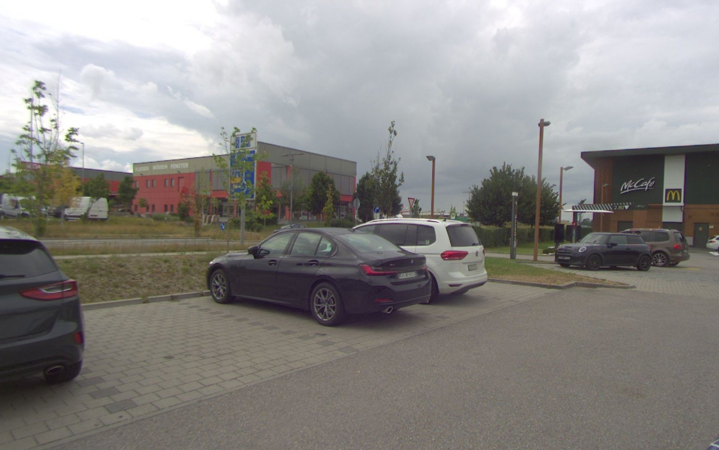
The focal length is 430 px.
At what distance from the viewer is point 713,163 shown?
129ft

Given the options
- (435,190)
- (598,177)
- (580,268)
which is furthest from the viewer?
(598,177)

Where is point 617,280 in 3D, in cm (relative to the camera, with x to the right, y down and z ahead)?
(714, 149, 1170)

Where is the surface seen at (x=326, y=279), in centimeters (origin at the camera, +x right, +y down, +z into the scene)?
(-51, 82, 689)

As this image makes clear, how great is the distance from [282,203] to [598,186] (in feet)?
123

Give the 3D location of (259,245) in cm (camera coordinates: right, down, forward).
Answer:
(-174, 35, 762)

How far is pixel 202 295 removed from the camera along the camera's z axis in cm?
916

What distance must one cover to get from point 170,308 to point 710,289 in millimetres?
12940

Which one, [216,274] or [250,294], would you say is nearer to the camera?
[250,294]

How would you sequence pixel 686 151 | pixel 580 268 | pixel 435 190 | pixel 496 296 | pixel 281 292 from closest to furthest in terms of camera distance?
pixel 281 292
pixel 496 296
pixel 580 268
pixel 435 190
pixel 686 151

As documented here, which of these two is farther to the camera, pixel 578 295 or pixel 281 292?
pixel 578 295

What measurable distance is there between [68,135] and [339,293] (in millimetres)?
8706

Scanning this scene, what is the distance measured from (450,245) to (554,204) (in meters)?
38.2

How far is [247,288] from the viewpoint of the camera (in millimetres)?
7844

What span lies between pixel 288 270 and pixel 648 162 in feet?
154

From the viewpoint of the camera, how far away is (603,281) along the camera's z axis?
11350 mm

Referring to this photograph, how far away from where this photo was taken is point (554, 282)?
441 inches

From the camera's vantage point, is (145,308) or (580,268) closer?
(145,308)

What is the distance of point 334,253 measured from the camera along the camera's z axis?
6.68 meters

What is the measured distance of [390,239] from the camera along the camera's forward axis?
751 centimetres

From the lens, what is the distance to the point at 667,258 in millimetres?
18778

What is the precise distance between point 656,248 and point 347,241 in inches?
682

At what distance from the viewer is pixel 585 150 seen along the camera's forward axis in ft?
145
